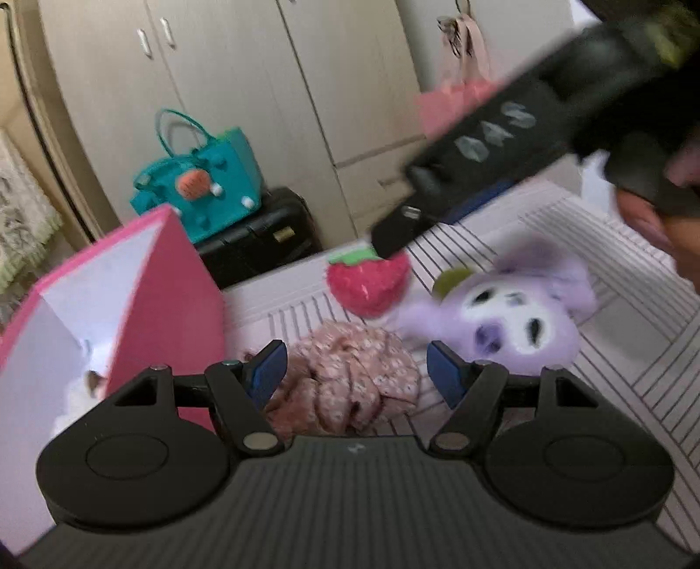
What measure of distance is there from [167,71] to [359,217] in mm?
775

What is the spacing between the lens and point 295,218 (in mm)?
803

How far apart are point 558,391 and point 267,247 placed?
0.779m

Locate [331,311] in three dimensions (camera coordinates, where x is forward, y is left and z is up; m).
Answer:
(0.260, 0.017, -0.033)

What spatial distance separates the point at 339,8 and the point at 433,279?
882 millimetres

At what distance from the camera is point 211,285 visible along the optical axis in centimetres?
29.6

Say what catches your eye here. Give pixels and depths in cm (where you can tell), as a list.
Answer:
- pink floral cloth (355, 381): 16.3 cm
- strawberry (368, 282): 22.4 cm
- white plush (83, 388)
- purple plush (516, 315)

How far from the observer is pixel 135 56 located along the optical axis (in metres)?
0.601

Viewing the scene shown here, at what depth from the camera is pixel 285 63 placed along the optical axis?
0.763 metres

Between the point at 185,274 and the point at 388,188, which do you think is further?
the point at 388,188

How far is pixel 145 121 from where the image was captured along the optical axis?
71.4 cm

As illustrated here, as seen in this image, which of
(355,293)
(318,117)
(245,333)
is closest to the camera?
(355,293)

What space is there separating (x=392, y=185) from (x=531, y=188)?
2.504 feet

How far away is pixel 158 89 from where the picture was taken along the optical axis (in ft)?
2.232

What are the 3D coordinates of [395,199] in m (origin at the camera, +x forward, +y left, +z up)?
(1.097, -0.145, 0.244)

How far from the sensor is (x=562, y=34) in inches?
12.63

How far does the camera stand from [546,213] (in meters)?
0.288

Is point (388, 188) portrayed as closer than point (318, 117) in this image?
No
